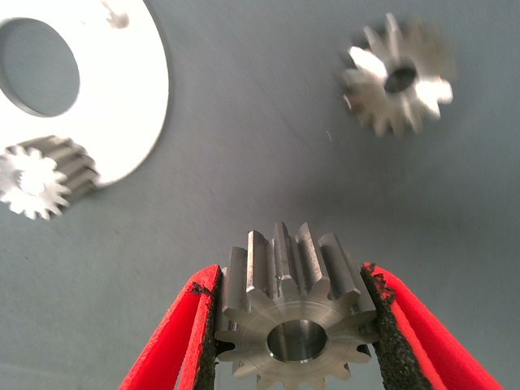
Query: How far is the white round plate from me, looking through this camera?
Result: 0.174 meters.
